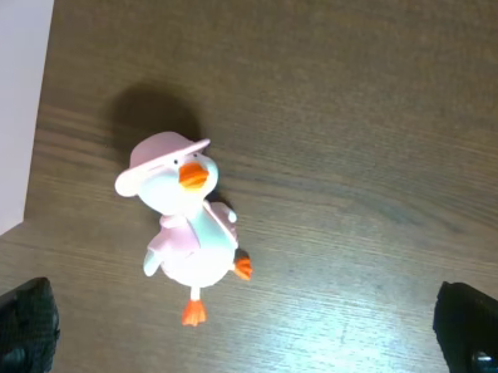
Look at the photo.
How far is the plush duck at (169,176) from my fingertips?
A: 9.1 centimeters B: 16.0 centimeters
B
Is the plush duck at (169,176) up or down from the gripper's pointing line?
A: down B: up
A
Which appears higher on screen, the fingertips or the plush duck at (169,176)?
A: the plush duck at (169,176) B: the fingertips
A
